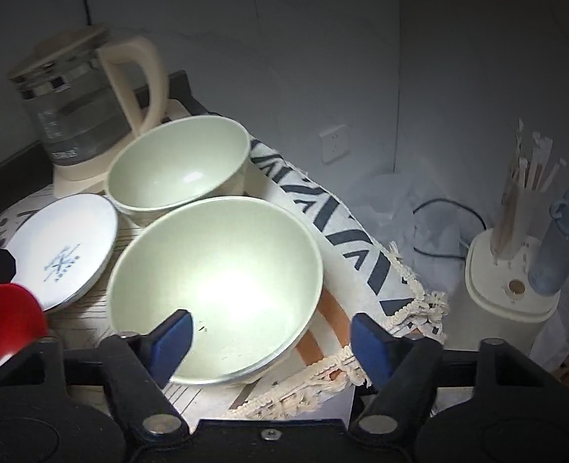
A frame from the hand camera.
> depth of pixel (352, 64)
79.1 centimeters
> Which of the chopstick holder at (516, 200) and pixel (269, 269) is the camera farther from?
the chopstick holder at (516, 200)
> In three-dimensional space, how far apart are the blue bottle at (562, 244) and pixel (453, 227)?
49.4 centimeters
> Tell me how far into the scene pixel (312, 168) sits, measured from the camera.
92.0 centimeters
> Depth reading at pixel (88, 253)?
36.4 centimeters
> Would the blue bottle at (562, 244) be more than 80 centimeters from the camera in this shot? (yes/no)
no
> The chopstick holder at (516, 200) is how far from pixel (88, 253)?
60.3 centimeters
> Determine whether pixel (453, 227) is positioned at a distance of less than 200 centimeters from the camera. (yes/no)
yes
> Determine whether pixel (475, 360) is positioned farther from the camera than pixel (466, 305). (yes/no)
no
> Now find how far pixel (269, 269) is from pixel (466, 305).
46.2 centimeters
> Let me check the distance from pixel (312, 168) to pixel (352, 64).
27.9 centimeters
